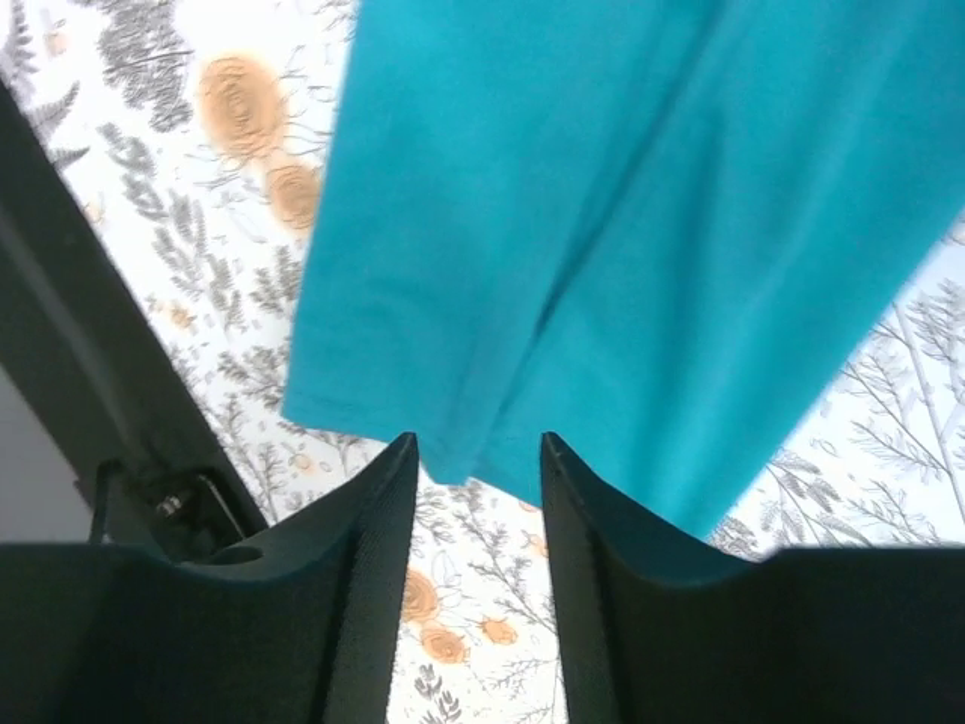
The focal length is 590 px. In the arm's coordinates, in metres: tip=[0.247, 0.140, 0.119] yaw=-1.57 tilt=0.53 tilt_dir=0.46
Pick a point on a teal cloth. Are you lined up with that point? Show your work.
Teal cloth: at (618, 225)
Spot straight below the gripper: (546, 319)
Gap right in the image ≈ 0.026 m
Gap up in the image ≈ 0.038 m
Image right, in the arm's axes = (cos(yaw), sin(yaw)) = (cos(-1.57), sin(-1.57)) = (0.001, -1.000)
Image up, in the arm's axes = (-sin(yaw), cos(yaw)) = (1.000, 0.001)
Move = gap right × image right + gap up × image up = 0.026 × (0.001, -1.000) + 0.038 × (1.000, 0.001) = (0.038, -0.026) m
Target = tip + move = (0.247, 0.140) + (0.038, -0.026) = (0.285, 0.114) m
Length of the move = √(0.038² + (-0.026)²) = 0.046 m
Lined up (within 0.02 m)? 0.046 ≥ 0.02, so no
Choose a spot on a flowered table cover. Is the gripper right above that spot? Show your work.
Flowered table cover: at (183, 113)
Spot straight below the gripper: (546, 319)
Gap right in the image ≈ -0.162 m
Gap up in the image ≈ 0.078 m
Image right, in the arm's axes = (cos(yaw), sin(yaw)) = (cos(-1.57), sin(-1.57)) = (0.001, -1.000)
Image up, in the arm's axes = (-sin(yaw), cos(yaw)) = (1.000, 0.001)
Move = gap right × image right + gap up × image up = -0.162 × (0.001, -1.000) + 0.078 × (1.000, 0.001) = (0.078, 0.162) m
Target = tip + move = (0.247, 0.140) + (0.078, 0.162) = (0.325, 0.302) m
Length of the move = √(0.078² + 0.162²) = 0.180 m
Lined up (within 0.02 m)? 0.180 ≥ 0.02, so no
